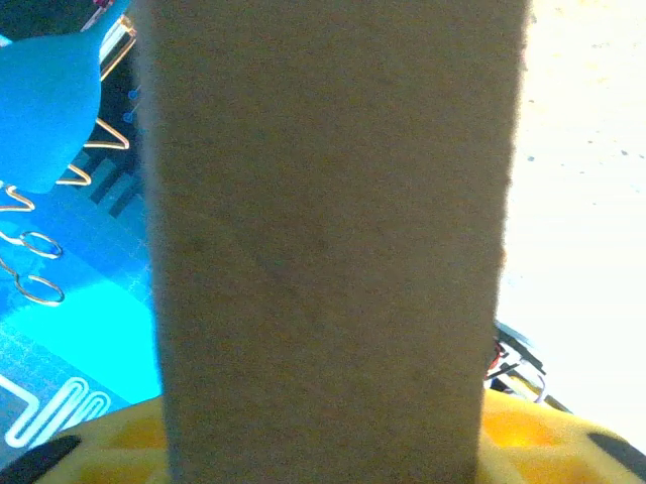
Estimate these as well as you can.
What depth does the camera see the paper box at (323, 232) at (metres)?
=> Approximately 0.050 metres
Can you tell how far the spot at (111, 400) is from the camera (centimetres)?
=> Approximately 81.2 centimetres
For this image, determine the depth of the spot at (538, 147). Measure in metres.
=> Approximately 0.098 metres
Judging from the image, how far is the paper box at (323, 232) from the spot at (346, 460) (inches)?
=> Approximately 1.3 inches
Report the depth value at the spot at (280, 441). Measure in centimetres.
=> Approximately 5.4 centimetres
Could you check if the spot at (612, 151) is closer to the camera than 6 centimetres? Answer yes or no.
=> No
